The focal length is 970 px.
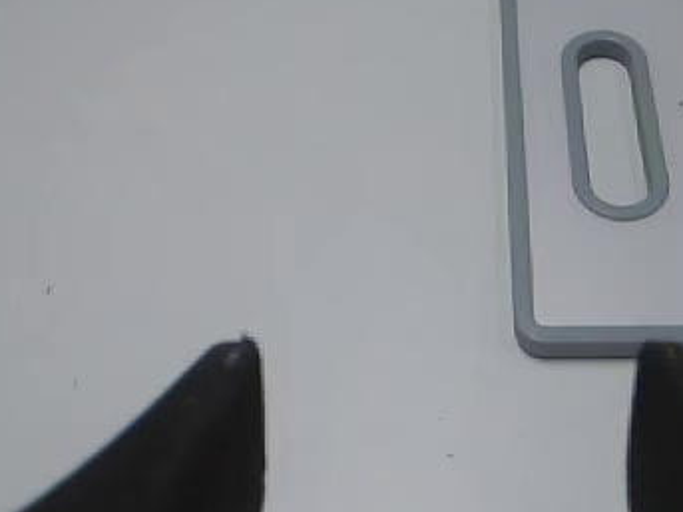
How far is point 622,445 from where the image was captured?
1.146 ft

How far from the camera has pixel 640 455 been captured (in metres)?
0.113

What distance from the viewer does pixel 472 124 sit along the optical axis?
0.442m

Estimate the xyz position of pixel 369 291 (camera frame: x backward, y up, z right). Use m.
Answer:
(-0.400, -0.014, 0.011)

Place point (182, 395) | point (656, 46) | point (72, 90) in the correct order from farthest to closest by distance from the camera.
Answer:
point (72, 90) → point (656, 46) → point (182, 395)

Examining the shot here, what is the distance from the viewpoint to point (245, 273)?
0.413 m

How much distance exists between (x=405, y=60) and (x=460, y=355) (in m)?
0.164

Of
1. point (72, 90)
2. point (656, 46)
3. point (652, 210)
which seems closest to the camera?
point (652, 210)

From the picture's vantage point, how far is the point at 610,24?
1.507 ft

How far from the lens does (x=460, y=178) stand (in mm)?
426

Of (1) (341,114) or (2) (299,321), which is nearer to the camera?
(2) (299,321)

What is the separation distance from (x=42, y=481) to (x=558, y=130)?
249 millimetres

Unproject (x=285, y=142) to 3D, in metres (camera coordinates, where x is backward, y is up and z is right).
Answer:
(-0.452, 0.052, -0.026)

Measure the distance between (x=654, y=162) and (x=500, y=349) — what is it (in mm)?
110

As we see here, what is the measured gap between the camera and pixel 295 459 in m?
0.365

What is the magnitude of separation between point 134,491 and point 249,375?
2.6cm

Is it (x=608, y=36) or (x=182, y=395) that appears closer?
(x=182, y=395)

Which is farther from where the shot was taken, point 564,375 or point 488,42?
point 488,42

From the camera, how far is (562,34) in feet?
1.510

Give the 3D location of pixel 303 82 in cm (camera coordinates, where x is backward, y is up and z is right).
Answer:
(-47.2, 8.4, -1.9)

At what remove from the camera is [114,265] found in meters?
0.425

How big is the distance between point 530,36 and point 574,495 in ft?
0.733

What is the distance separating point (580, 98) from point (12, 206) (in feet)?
0.854
